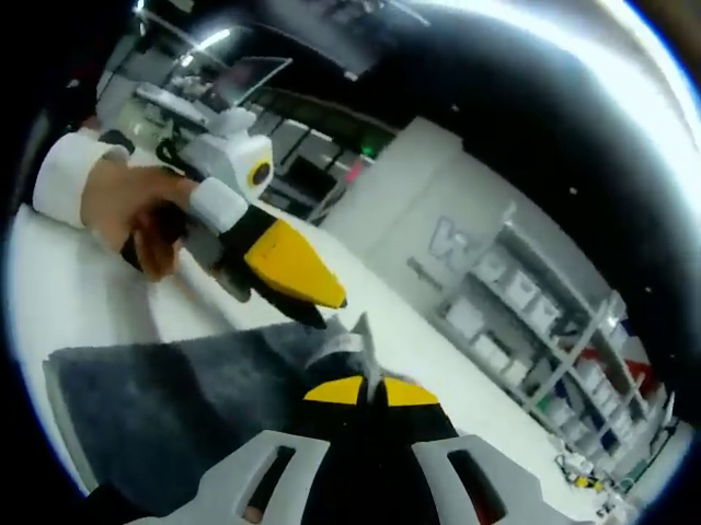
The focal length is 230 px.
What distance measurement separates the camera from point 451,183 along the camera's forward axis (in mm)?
2642

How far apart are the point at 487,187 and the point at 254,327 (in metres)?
3.048

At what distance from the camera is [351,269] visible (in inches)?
31.95

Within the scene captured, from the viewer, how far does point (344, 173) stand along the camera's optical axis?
3.629 m

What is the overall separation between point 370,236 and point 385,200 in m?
0.466

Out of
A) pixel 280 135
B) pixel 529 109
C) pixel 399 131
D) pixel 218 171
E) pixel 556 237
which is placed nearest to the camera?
pixel 218 171

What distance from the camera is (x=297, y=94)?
407.1 centimetres

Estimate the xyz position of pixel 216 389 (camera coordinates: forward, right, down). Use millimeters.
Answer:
(116, -98, 77)

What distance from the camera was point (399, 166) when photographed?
2.632 m

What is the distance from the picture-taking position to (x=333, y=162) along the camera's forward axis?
368.9cm

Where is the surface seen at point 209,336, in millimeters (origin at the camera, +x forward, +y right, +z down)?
(148, -121, 50)

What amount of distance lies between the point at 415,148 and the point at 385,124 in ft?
4.265

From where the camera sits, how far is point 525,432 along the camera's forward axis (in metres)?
0.505

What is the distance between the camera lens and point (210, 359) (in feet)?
0.436

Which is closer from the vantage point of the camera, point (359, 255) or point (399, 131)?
point (359, 255)

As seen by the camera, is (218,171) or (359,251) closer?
(218,171)

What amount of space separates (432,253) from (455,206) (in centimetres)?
66.0
